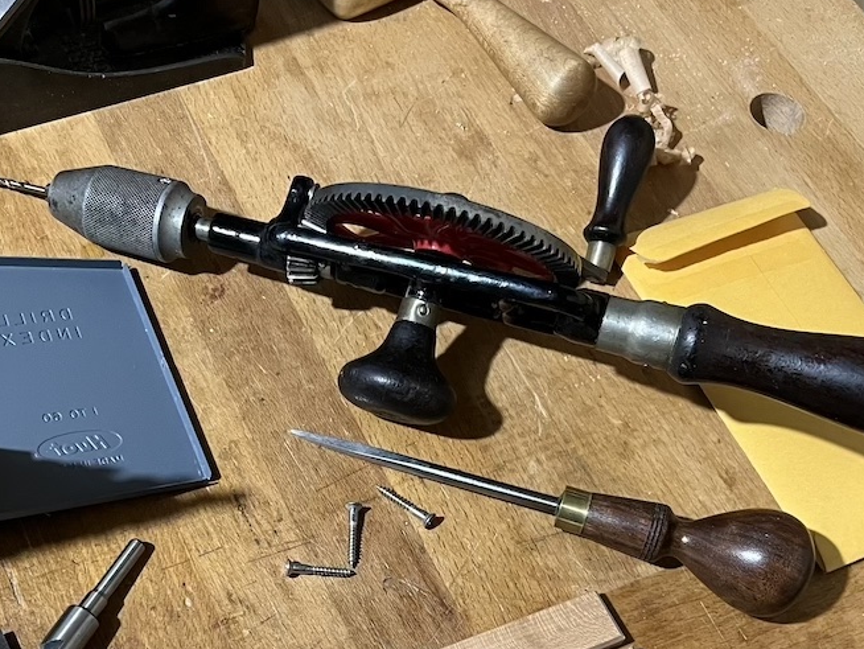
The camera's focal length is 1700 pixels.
In real life, the wooden handle tool @ x=649, y=529 is about 17.3 centimeters long.
Relative to the camera, the countersink bit @ x=86, y=612 sits at a depth of 54.4 centimeters.
The estimated length of the wood shaving @ x=641, y=93 is 5.7 centimeters.
